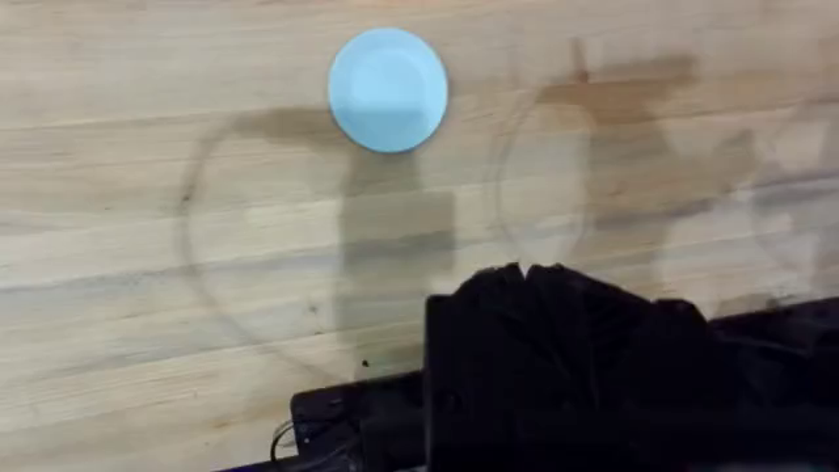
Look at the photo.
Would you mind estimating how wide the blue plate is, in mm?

~116 mm

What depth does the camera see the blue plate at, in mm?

~464 mm

